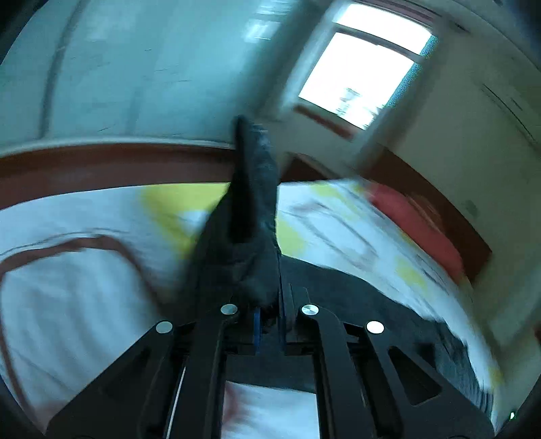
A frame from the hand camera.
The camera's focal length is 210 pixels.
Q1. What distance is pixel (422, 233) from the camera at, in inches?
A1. It's about 41.3 inches away.

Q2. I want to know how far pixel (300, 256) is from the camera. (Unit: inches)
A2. Maybe 14.1 inches.

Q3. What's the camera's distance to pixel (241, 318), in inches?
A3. Close to 2.9 inches.

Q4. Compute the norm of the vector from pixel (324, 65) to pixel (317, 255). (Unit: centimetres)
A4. About 226.6 centimetres, straight-line.

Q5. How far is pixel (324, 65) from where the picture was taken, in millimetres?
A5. It's 1765 millimetres away.

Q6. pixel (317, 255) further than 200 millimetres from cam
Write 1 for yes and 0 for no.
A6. 1

